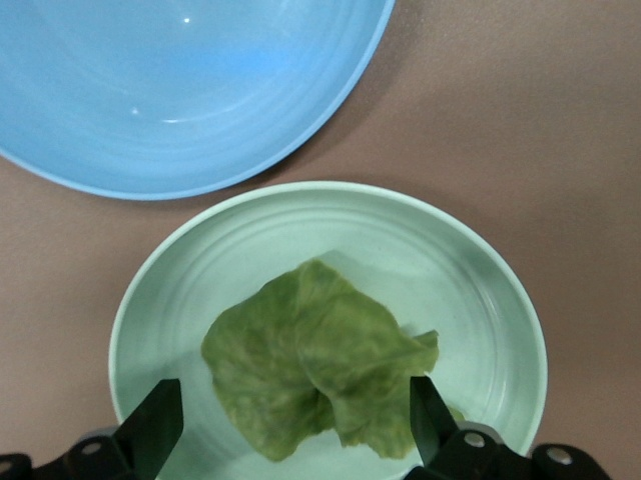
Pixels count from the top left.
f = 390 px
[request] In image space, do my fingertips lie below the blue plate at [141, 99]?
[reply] yes
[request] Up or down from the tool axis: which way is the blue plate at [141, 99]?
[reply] up
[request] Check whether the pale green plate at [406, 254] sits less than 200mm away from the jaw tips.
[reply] yes
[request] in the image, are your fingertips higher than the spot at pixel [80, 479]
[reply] yes
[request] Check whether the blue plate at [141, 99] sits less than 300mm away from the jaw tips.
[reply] yes
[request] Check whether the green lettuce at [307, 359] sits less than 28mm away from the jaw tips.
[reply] yes
